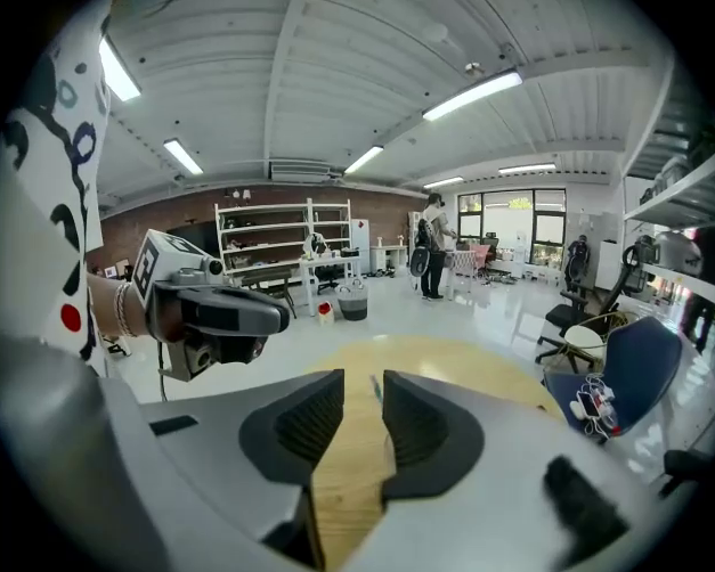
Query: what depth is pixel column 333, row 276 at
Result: Roughly 134.2 inches
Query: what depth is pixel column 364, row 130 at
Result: Roughly 94.9 inches
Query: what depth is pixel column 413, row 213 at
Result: Roughly 219.6 inches
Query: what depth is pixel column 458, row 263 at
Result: Roughly 103.3 inches
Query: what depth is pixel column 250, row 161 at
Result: Roughly 107.6 inches
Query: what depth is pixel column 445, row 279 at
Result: Roughly 153.2 inches
